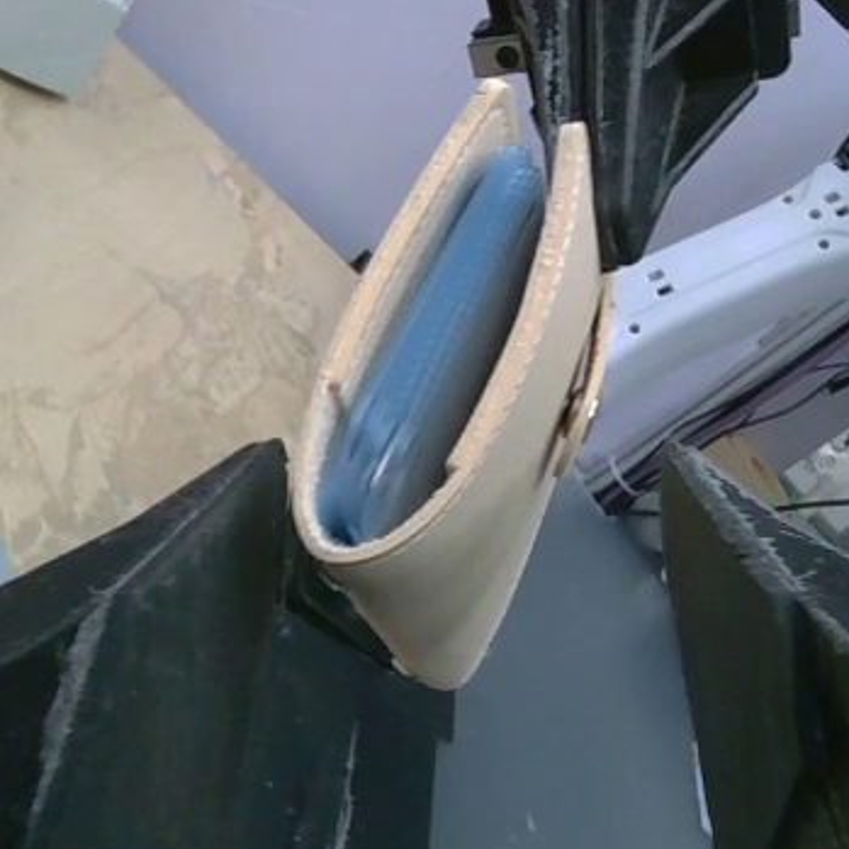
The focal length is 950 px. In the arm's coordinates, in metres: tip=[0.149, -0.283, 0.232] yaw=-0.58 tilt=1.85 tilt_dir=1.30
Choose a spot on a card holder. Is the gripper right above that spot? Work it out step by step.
Card holder: pixel (434, 580)
Where the gripper would land: (469, 466)
Offset right in the picture: about -0.003 m
Offset up in the picture: about -0.028 m
Picture right, in the arm's axes = (cos(yaw), sin(yaw)) = (cos(-0.58), sin(-0.58)) = (0.836, -0.548)
Picture up, in the arm's axes = (-sin(yaw), cos(yaw)) = (0.548, 0.836)
Move = offset right * picture right + offset up * picture up = -0.003 * (0.836, -0.548) + (-0.028) * (0.548, 0.836) = (-0.018, -0.022) m
Goal = tip + move = (0.149, -0.283) + (-0.018, -0.022) = (0.131, -0.305) m
Length of the move = sqrt((-0.018)^2 + (-0.022)^2) = 0.028 m
Lined up (within 0.02 m)? 0.028 >= 0.02, so no
